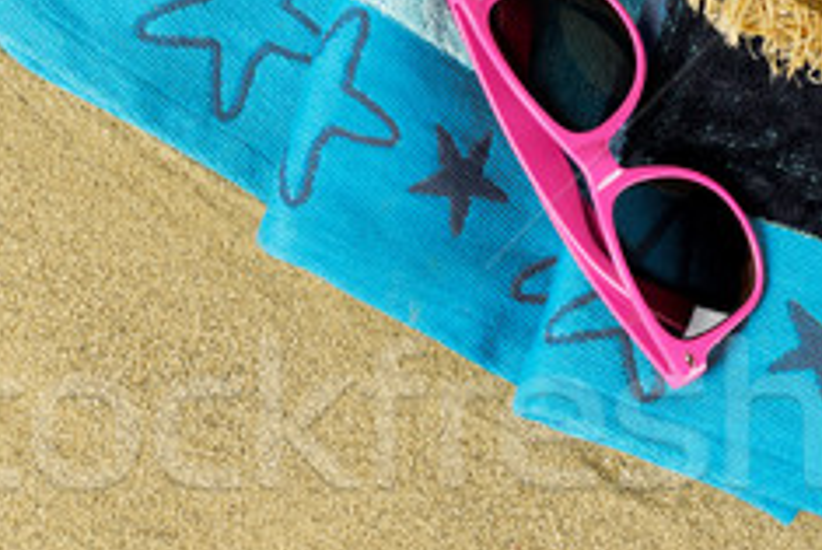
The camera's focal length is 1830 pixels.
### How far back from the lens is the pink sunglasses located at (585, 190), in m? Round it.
0.58 m

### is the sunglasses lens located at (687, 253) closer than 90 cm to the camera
Yes

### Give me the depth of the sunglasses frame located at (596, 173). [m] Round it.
0.57 m

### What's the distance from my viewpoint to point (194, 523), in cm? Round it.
62 cm

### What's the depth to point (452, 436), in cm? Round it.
62 cm

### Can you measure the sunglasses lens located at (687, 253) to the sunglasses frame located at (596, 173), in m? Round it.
0.04 m

